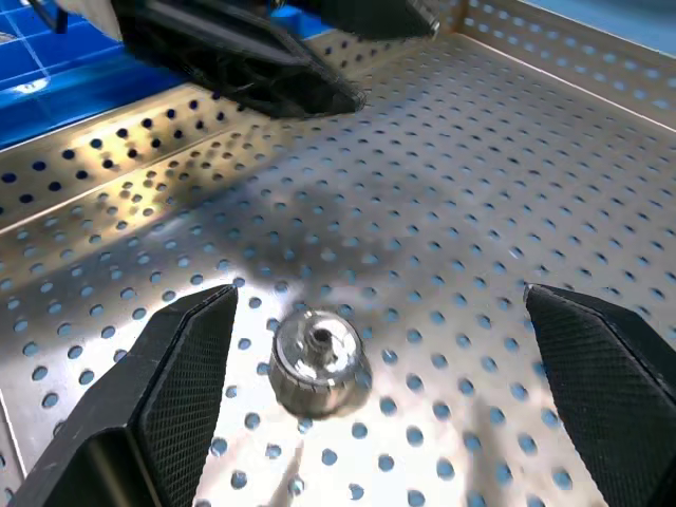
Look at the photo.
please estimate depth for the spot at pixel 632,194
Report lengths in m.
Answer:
0.241
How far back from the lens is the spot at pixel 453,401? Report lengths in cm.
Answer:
16.9
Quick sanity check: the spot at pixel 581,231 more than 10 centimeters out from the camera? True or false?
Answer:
True
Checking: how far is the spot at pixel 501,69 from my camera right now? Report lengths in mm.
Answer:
327
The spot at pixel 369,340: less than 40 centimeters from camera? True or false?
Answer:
True
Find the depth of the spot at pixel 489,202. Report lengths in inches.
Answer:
9.3
